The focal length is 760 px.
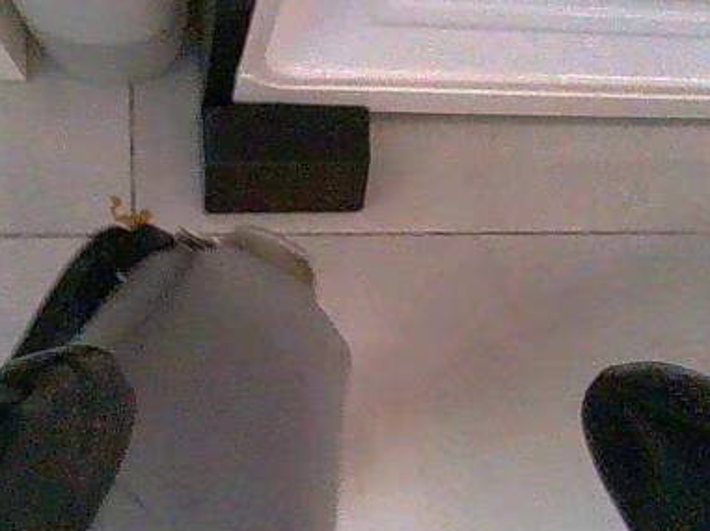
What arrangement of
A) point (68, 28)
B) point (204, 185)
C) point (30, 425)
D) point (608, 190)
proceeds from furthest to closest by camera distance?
point (608, 190)
point (204, 185)
point (68, 28)
point (30, 425)

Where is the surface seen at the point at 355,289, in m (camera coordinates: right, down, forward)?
(-0.001, 0.018, 0.550)

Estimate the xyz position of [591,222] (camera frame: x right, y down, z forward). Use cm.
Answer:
(17.9, -3.2, 59.4)

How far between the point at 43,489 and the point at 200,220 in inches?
18.15

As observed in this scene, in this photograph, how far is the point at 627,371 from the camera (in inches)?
3.90

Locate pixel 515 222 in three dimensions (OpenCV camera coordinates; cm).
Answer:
(11.9, -3.1, 57.9)

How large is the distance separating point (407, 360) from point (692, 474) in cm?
48.0

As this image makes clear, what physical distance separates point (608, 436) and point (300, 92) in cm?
38.5

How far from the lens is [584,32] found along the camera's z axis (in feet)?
1.568

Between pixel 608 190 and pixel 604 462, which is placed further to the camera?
pixel 608 190

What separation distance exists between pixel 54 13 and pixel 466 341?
1.163ft

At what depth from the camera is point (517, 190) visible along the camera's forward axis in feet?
1.896

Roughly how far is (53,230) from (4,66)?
0.361 feet

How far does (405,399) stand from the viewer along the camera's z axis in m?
0.556

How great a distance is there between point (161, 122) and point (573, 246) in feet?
1.050

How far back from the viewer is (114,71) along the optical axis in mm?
489

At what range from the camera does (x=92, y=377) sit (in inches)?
3.56

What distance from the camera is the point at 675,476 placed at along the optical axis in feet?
0.275

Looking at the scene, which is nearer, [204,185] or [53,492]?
[53,492]

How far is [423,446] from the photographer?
558 mm

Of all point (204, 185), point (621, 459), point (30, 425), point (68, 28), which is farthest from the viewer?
point (204, 185)

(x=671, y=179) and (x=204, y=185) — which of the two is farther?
(x=671, y=179)

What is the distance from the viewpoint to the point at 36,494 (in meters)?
0.072
